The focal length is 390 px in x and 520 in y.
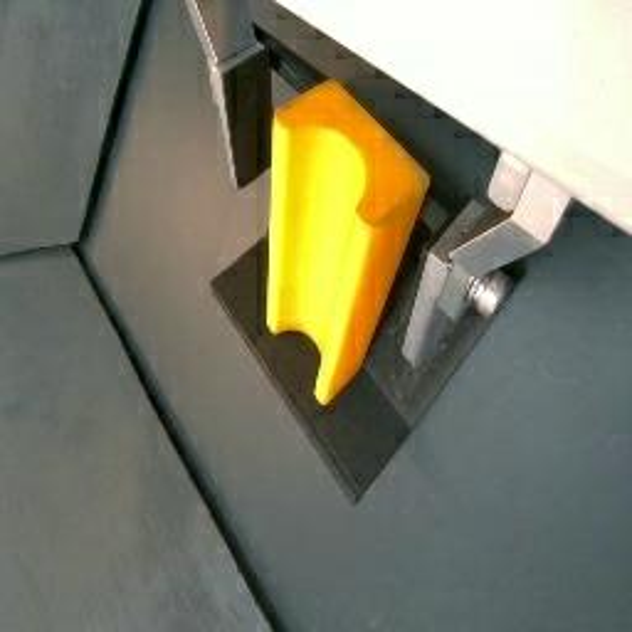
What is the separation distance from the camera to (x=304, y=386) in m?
0.200

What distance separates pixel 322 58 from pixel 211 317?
5.79 inches

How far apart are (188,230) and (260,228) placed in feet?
0.221

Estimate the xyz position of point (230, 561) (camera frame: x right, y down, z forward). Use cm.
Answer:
(-5.4, 12.9, 26.7)

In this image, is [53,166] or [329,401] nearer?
[329,401]

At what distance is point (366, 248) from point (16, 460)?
316 millimetres

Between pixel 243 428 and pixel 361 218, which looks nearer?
pixel 361 218

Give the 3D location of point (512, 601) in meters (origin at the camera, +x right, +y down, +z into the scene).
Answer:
(0.097, 0.102, 0.181)

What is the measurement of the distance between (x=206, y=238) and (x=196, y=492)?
14.0 centimetres

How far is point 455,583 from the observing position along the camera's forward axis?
0.640 feet

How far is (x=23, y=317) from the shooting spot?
0.337m

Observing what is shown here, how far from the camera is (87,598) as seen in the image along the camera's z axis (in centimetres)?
26.1

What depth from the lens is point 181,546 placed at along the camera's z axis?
10.67 inches

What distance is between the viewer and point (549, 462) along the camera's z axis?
6.61 inches

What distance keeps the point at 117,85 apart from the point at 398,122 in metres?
0.231

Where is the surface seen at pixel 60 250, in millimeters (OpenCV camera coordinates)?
(-235, -47, 361)

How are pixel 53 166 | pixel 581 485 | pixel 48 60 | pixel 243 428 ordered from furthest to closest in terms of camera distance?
pixel 53 166 → pixel 48 60 → pixel 243 428 → pixel 581 485

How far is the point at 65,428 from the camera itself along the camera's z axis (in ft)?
0.990

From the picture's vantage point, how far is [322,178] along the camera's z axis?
139mm

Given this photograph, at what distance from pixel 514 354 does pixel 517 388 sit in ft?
0.039

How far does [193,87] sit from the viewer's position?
0.870 feet

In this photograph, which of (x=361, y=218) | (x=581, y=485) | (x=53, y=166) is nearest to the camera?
(x=361, y=218)

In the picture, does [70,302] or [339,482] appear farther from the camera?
[70,302]
